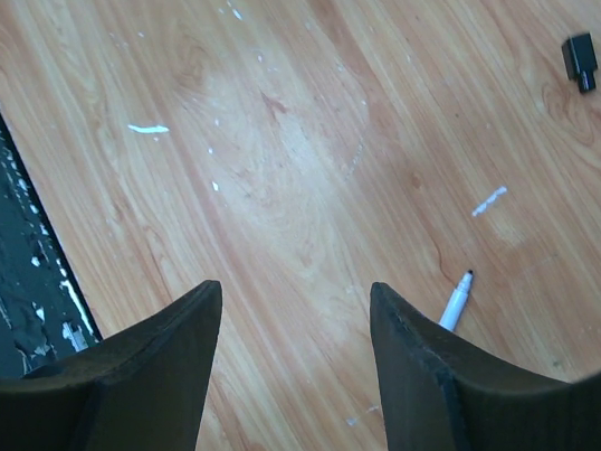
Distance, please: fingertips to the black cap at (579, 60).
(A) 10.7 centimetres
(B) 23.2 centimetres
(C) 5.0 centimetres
B
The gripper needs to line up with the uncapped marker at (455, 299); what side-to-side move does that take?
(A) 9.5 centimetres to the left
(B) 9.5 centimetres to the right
B
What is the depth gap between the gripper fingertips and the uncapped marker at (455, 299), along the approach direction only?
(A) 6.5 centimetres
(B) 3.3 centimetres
A
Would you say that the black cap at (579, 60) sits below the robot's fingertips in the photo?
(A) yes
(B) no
B
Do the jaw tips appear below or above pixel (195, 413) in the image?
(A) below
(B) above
B
